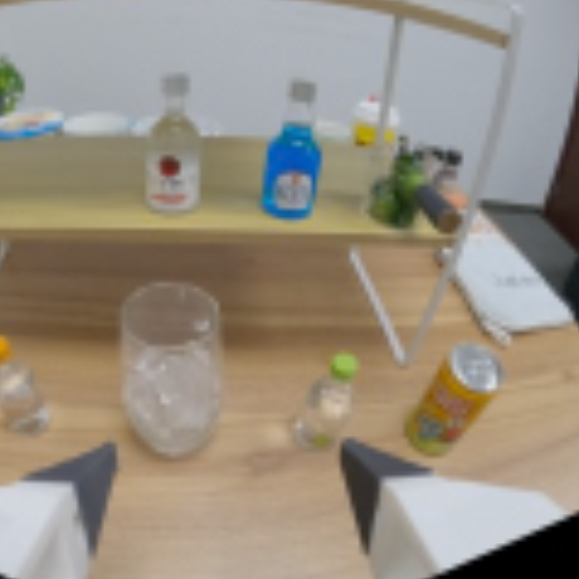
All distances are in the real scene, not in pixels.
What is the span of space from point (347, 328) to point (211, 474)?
226 millimetres

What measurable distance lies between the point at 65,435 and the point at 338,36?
209.1 cm

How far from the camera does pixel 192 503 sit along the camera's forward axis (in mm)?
287

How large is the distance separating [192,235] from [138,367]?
0.327 feet

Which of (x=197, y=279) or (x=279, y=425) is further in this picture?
(x=197, y=279)

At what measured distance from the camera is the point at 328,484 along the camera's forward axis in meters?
0.320

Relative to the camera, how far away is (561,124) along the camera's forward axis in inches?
93.12

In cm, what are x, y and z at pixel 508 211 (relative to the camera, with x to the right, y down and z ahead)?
(158.8, -50.4, 271.7)

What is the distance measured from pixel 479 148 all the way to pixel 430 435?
99.03 inches

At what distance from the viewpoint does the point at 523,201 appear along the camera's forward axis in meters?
2.721

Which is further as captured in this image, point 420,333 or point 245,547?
point 420,333

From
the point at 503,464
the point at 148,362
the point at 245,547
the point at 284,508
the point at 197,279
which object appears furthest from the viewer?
the point at 197,279

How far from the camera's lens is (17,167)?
0.329 metres

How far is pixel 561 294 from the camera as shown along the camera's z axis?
6.519 feet

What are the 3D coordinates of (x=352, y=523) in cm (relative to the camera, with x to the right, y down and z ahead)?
(5.6, 18.2, 29.3)

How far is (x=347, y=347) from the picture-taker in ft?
1.461

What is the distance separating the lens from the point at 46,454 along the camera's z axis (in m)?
0.287
